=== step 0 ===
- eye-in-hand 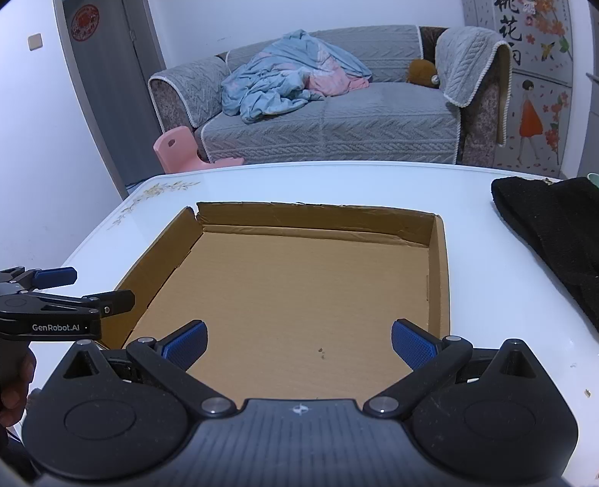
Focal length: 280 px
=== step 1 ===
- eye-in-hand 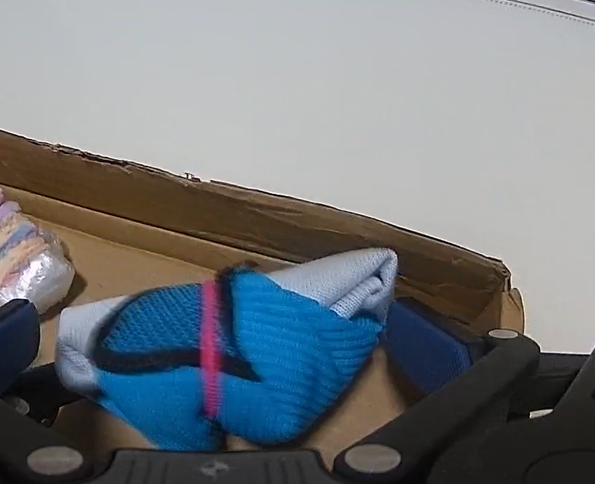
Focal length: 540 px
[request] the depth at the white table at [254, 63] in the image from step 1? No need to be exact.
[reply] Approximately 10 inches
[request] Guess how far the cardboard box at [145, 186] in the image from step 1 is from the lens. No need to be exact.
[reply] Approximately 7 inches
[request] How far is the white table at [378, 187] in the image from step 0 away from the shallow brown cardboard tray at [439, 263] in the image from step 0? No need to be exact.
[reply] Approximately 9 inches
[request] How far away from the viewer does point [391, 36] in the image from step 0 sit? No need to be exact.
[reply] Approximately 48 inches
